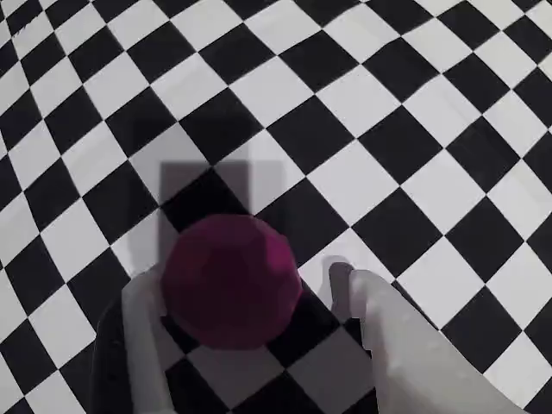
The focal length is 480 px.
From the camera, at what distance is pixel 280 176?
0.14 metres

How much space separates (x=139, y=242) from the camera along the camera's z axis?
135 mm

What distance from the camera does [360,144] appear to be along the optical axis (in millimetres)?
146

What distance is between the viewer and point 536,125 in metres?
0.15

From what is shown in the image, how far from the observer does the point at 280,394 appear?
0.402ft

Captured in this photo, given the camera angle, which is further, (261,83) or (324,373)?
(261,83)

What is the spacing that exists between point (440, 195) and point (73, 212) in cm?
11.8

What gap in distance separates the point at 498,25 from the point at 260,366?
6.02 inches

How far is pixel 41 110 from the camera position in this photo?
0.492ft

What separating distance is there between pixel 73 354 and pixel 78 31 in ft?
0.42

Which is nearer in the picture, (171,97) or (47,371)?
(47,371)

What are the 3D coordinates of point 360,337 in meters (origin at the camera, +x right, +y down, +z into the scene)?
(0.014, 0.038, 0.128)

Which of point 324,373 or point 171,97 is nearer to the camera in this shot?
point 324,373

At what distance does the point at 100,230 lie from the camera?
0.446ft

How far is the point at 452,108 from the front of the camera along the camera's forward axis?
151mm

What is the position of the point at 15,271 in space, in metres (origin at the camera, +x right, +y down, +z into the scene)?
(-0.101, 0.023, 0.130)

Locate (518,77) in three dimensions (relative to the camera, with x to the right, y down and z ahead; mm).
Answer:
(79, -48, 156)

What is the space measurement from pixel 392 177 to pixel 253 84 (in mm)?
55

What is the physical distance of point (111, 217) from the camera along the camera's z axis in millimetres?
137

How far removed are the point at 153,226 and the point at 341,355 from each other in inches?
2.65

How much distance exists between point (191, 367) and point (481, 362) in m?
0.09
